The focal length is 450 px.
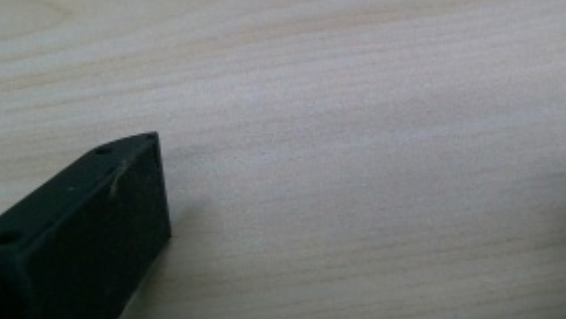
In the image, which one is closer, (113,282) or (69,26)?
(113,282)

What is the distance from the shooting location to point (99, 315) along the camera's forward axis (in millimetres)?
75

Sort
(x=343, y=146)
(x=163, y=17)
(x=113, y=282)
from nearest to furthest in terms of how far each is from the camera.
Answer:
(x=113, y=282), (x=343, y=146), (x=163, y=17)

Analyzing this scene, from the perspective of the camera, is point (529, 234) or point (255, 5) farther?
point (255, 5)

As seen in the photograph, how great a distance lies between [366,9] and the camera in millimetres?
122

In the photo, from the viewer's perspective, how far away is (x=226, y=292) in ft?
0.330

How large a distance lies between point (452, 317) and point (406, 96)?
52 millimetres

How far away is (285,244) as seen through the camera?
10.2cm

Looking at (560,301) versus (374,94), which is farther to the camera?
(374,94)

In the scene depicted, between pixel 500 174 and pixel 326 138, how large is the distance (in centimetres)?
4.2

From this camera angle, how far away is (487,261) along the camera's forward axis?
3.73 inches

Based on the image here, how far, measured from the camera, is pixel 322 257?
10.0 centimetres

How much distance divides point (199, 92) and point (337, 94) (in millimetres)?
35

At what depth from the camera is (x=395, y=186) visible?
0.339ft

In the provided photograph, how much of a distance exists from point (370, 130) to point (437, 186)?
2.1cm

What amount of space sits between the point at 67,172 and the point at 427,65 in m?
0.084

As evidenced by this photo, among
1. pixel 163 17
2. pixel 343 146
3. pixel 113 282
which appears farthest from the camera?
pixel 163 17

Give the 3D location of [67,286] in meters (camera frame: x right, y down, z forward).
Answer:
(-0.029, 0.017, 0.068)

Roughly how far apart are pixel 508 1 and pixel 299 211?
0.082 meters

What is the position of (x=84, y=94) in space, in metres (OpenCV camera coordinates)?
(-0.050, -0.017, 0.124)

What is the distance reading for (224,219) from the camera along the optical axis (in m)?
0.106

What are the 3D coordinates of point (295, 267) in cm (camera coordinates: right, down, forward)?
(0.3, 2.3, 10.0)

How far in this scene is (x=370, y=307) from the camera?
9.5 cm
